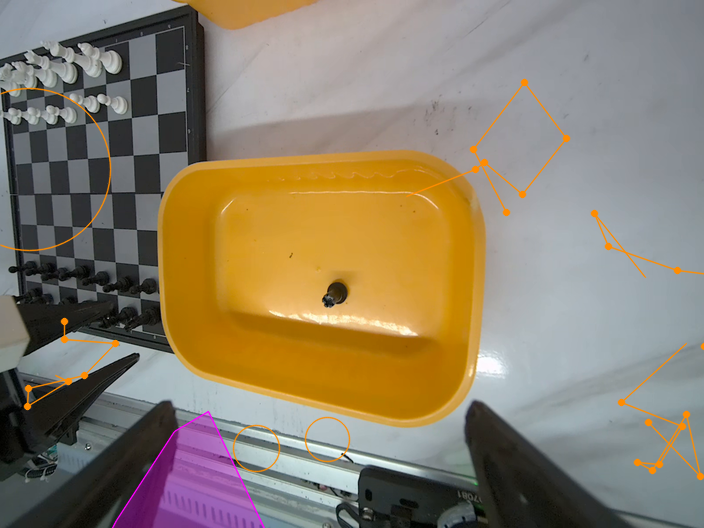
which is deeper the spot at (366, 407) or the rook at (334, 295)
The rook at (334, 295).
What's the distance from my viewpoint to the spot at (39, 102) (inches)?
About 12.0 in.
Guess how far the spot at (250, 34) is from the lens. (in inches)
About 10.0 in.
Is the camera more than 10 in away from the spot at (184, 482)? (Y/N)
Y.
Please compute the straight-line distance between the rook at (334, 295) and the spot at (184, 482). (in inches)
About 12.2 in.
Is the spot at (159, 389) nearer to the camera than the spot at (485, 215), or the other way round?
The spot at (485, 215).
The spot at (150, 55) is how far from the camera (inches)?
About 10.2 in.
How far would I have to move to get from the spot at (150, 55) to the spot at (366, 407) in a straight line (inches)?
About 13.9 in.
